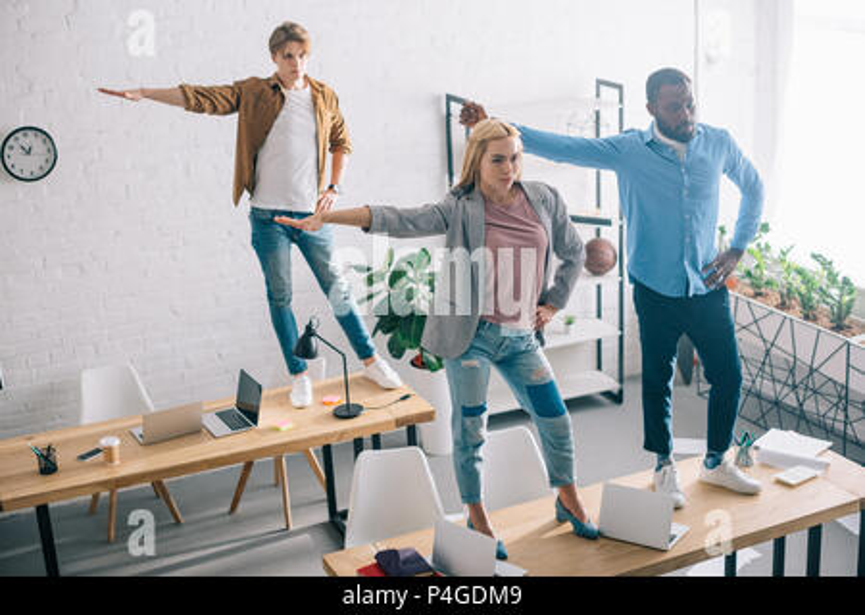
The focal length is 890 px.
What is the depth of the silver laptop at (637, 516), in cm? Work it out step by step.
Edge pixels: (599, 510), (687, 528)
Real size ≈ 28.6 cm
Size in pixels = √((687 - 599)² + (528 - 510)²) = 90 px
Distance from the camera = focal length · real size / size in pixels = 890 · 28.6 / 90 = 282.8 cm
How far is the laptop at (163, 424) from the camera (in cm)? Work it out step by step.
Edge pixels: (131, 433), (202, 416)
Real size ≈ 30.2 cm
Size in pixels = √((202 - 131)² + (433 - 416)²) = 73 px
Distance from the camera = focal length · real size / size in pixels = 890 · 30.2 / 73 = 368.2 cm
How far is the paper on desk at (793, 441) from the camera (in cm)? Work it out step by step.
Edge pixels: (757, 438), (829, 448)
Real size ≈ 28.0 cm
Size in pixels = √((829 - 757)² + (448 - 438)²) = 73 px
Distance from the camera = focal length · real size / size in pixels = 890 · 28.0 / 73 = 341.4 cm
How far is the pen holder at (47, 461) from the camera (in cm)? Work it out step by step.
Edge pixels: (45, 445), (52, 474)
Real size ≈ 11.5 cm
Size in pixels = √((52 - 45)² + (474 - 445)²) = 30 px
Distance from the camera = focal length · real size / size in pixels = 890 · 11.5 / 30 = 341.2 cm
